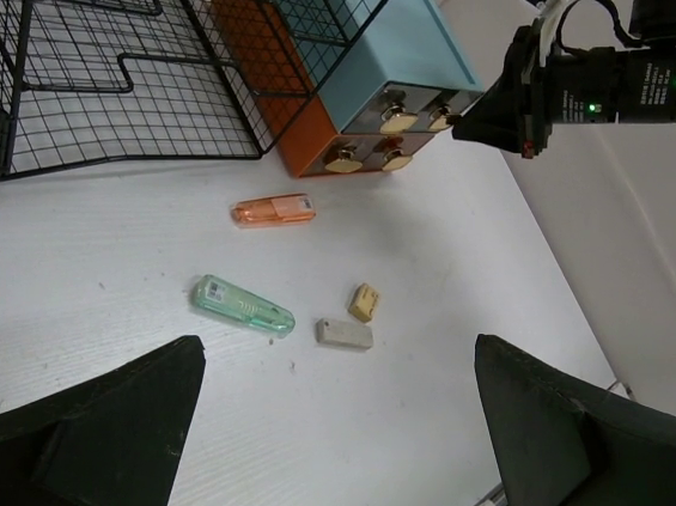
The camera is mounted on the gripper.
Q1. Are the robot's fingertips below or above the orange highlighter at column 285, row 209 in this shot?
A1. below

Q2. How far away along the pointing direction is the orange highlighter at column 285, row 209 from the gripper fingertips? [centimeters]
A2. 25.1 centimeters

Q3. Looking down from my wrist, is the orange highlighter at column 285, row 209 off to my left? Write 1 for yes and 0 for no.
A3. 1

